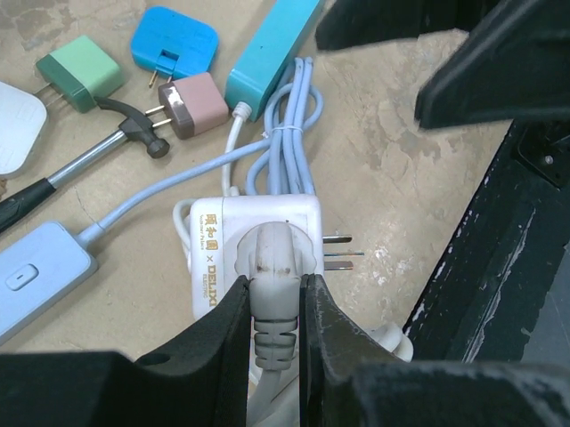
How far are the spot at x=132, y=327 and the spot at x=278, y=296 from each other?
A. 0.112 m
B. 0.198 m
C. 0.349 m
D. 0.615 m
B.

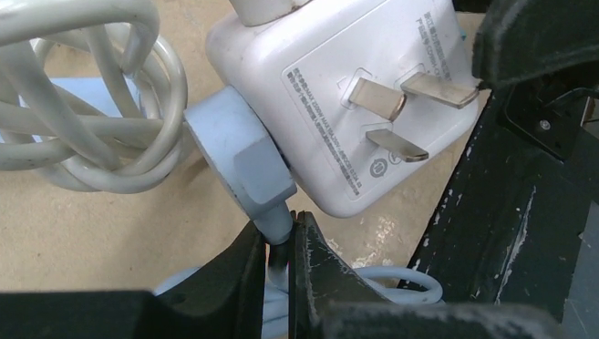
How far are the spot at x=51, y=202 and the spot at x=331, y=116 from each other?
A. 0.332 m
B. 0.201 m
B.

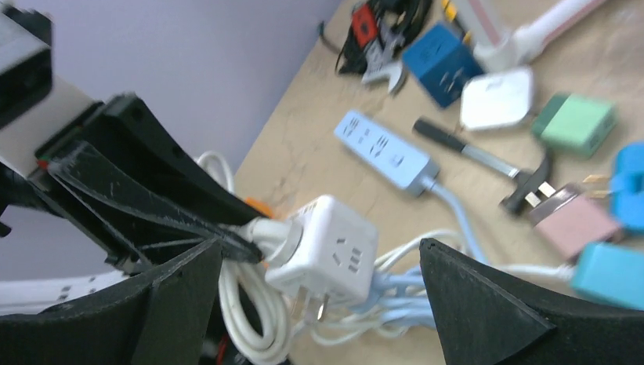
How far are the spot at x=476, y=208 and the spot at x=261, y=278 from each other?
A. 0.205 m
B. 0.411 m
A.

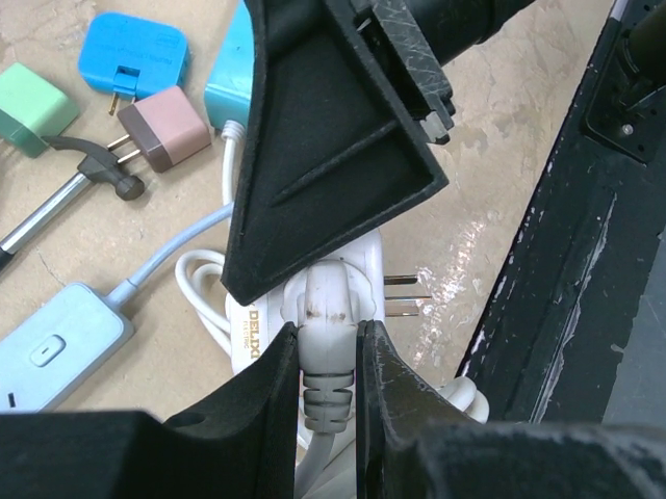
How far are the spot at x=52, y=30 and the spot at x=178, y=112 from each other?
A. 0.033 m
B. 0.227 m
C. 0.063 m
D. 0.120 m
D.

